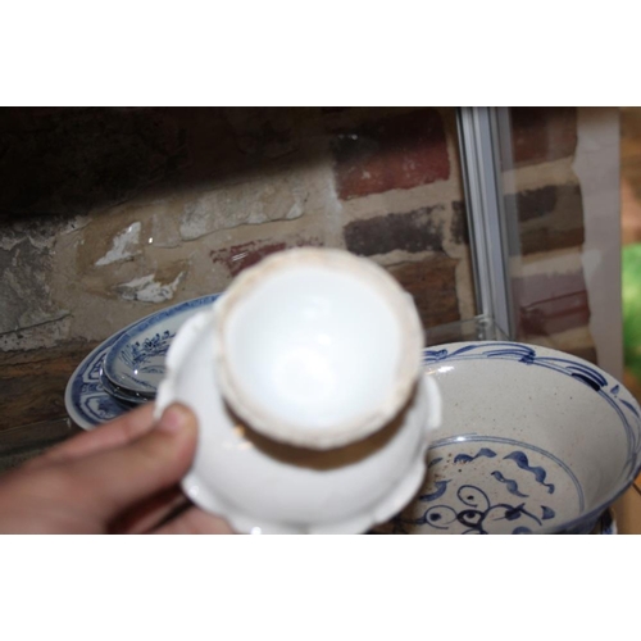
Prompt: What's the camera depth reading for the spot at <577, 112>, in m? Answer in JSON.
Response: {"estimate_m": 1.79}

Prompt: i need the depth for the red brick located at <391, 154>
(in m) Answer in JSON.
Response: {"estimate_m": 2.03}

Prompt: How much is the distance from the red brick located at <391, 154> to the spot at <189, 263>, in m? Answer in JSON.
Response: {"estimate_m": 0.39}

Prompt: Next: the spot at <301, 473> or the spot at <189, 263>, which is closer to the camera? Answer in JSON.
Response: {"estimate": "spot at <301, 473>"}

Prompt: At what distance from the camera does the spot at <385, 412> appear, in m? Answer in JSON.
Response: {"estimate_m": 1.17}

